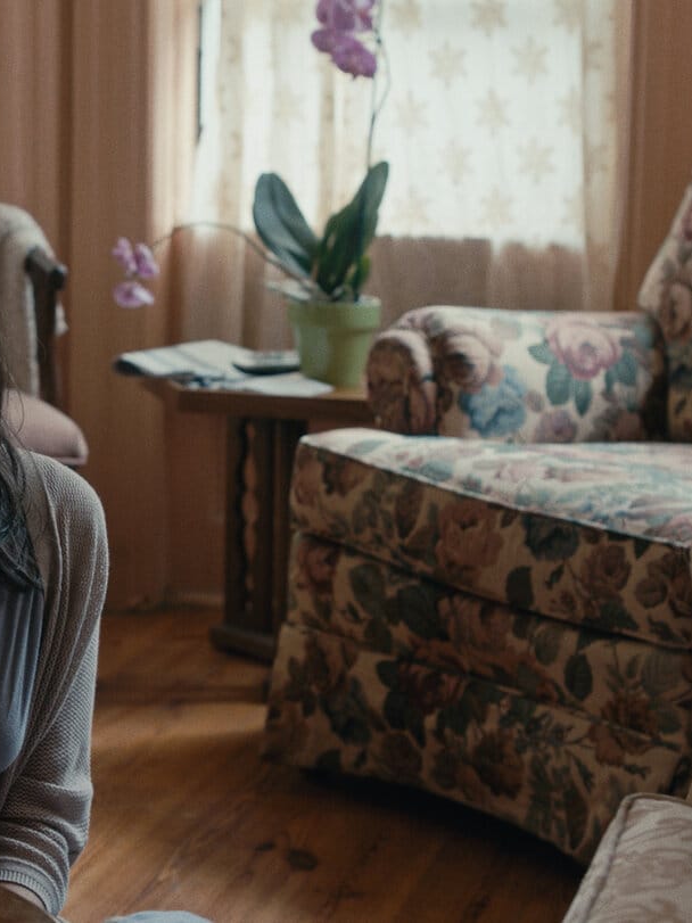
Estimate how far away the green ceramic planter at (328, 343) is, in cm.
318.8
